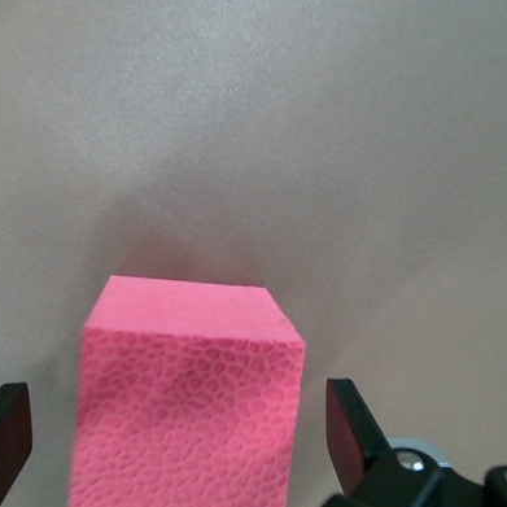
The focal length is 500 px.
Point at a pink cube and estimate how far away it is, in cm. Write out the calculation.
Location: (189, 385)
Opposite edges: (80, 394), (296, 411)
Span in the image = √((296 − 80)² + (411 − 394)²) = 217 px
Actual span ≈ 5.9 cm
Depth = focal length × actual span / span in the image = 500 × 5.9 / 217 = 13.6 cm
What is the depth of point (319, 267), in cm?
19.5
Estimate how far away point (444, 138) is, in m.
0.19
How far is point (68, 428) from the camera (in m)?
0.19
